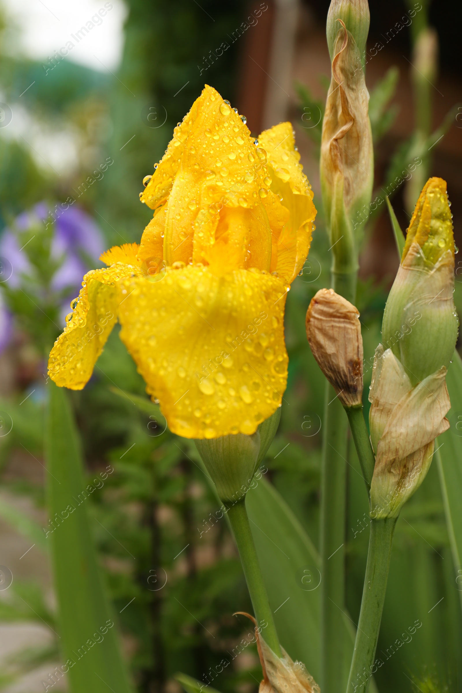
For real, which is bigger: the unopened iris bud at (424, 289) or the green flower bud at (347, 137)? the green flower bud
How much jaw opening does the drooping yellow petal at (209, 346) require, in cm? about 4.7 centimeters
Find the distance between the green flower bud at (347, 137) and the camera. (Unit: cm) about 25.1 centimeters
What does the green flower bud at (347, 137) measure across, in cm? about 1.6 centimeters
